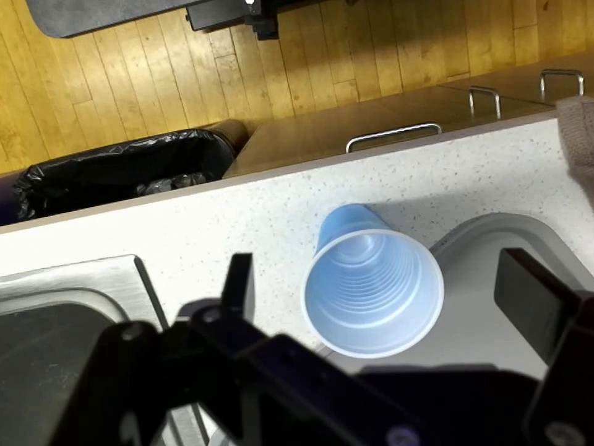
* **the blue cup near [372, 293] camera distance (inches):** 14.3
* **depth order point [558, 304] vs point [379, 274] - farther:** point [379, 274]
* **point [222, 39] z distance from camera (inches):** 46.2
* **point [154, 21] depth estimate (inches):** 45.6
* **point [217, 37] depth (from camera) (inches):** 46.1
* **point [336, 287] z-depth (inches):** 14.7
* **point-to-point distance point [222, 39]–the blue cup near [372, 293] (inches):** 39.5
